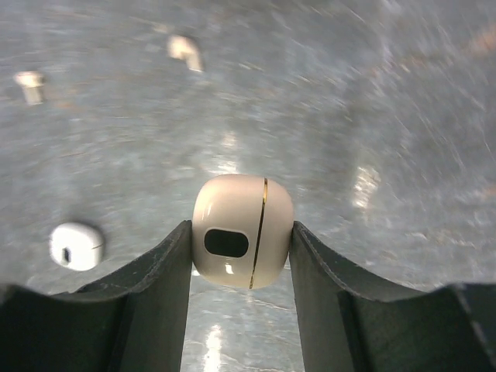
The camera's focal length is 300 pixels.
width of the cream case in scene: 4 cm
